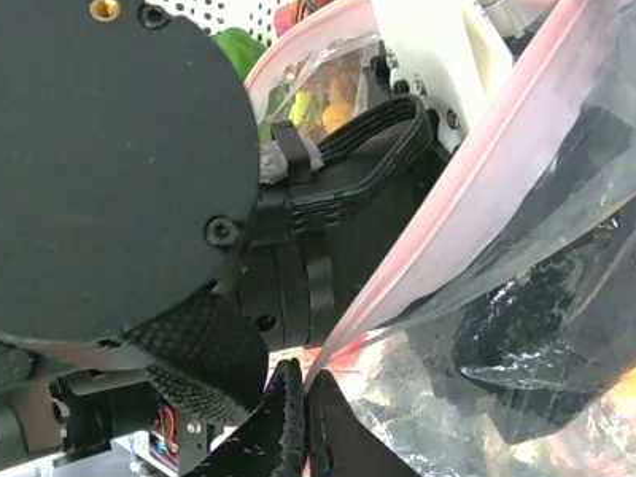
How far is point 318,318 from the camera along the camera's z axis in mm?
167

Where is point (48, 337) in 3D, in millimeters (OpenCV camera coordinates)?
(-46, 17, 104)

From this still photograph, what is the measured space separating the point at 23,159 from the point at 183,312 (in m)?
0.037

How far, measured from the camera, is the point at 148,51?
0.367 feet

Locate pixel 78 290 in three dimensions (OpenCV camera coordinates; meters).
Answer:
(-0.041, 0.009, 0.105)

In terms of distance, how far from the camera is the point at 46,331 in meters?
0.104

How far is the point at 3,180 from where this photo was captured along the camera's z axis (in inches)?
4.11

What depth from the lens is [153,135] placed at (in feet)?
0.359

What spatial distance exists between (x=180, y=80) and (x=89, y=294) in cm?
4.1

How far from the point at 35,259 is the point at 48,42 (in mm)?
38

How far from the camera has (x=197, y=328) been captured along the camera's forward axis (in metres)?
0.114

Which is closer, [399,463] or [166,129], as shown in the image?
[399,463]

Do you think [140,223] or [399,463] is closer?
[399,463]

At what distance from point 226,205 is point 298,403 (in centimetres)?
3.9

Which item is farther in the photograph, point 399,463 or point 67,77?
point 67,77

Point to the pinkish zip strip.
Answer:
[500,164]

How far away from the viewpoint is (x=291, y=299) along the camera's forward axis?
0.544 ft

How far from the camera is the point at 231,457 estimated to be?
88mm
